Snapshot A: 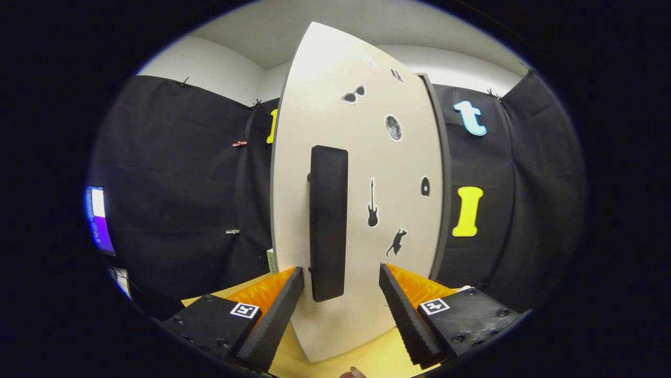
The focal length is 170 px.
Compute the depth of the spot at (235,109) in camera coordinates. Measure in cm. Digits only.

98.7

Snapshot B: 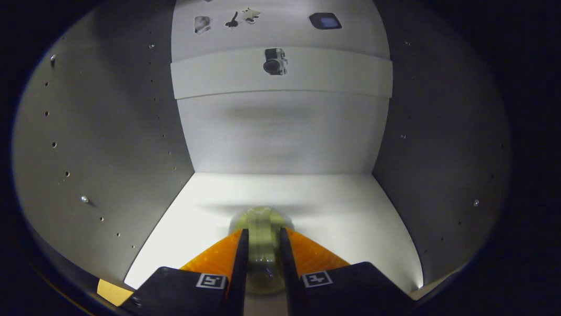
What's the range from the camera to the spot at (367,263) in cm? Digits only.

6.4

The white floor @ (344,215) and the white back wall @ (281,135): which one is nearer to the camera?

white floor

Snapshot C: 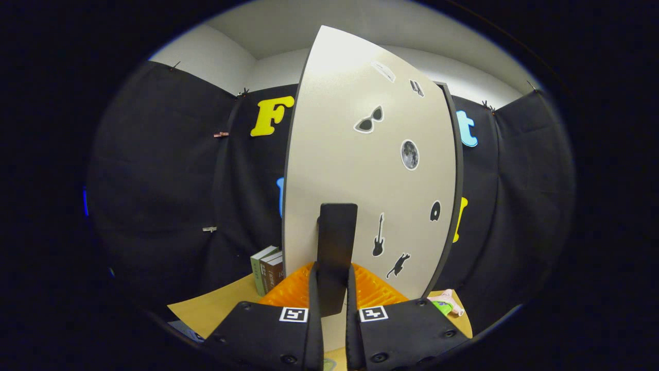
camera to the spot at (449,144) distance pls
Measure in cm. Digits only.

28.0

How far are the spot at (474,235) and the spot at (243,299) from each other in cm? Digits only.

125.2

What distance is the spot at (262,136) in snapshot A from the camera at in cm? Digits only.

106.7

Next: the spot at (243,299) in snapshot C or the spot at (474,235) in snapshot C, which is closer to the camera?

spot at (243,299) in snapshot C

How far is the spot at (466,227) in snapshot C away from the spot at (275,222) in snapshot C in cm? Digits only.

109.3

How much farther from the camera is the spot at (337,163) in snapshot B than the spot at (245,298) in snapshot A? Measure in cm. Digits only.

21.8

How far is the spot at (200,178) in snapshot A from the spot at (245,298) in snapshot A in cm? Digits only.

109.3

